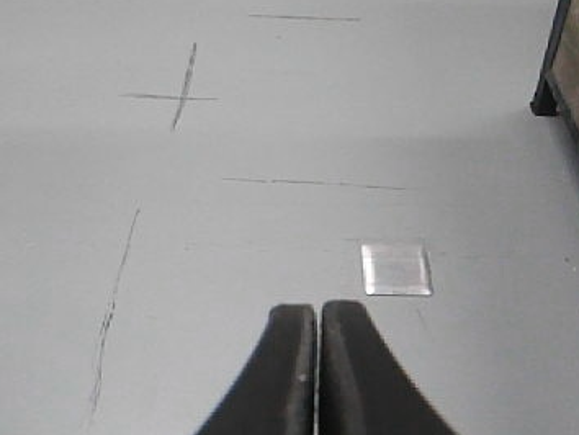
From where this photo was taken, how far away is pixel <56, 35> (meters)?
I'd say 2.015 m.
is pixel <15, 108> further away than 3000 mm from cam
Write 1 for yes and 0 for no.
0
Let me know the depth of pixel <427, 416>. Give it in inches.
Maybe 3.3 in.
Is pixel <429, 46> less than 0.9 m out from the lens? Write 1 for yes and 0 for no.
0
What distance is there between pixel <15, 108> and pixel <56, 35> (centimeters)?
approx 33.1 cm
